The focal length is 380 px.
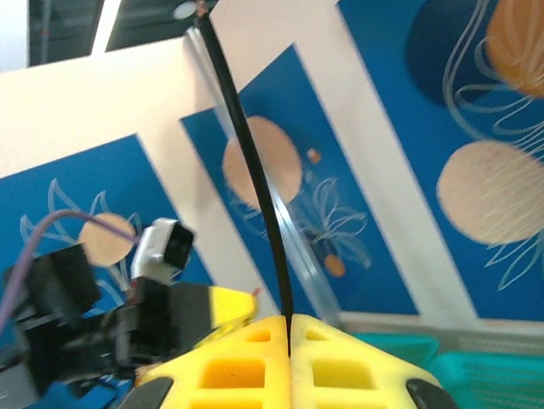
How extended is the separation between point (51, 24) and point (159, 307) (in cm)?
327.0

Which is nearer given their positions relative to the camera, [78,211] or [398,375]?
[398,375]

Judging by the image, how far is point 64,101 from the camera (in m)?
0.767

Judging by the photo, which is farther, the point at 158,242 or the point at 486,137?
the point at 486,137

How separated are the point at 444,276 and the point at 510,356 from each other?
0.164 meters

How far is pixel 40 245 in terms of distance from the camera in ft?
2.306

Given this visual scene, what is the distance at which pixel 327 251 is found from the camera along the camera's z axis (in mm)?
924

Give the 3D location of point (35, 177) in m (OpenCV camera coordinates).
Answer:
(-0.443, -0.050, 0.717)

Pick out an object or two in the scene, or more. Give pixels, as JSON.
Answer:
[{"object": "black cable", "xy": [252, 163]}]

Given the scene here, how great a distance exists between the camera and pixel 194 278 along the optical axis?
0.842 m

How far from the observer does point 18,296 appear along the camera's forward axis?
338 millimetres

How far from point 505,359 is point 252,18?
30.89 inches

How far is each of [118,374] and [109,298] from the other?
44.8 centimetres

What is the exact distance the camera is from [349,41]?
644 mm

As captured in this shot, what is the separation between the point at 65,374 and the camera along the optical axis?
34.6cm

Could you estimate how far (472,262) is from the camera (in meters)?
0.643

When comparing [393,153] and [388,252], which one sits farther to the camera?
[388,252]

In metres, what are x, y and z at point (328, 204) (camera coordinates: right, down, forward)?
(0.129, -0.001, 0.854)
